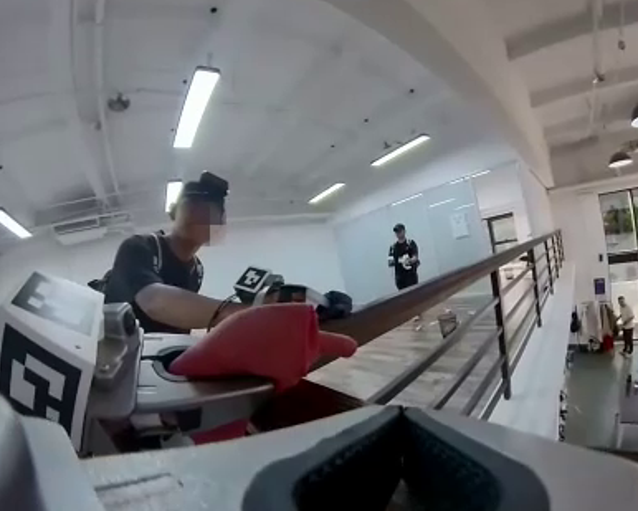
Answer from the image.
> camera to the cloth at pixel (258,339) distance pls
Maybe 181 mm.
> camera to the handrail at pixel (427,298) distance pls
Maybe 665 mm.
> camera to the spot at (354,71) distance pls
Maybe 3019 mm.
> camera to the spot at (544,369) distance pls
Maybe 1116 mm.
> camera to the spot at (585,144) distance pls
Maybe 3560 mm.
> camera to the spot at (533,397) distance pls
Maybe 924 mm.
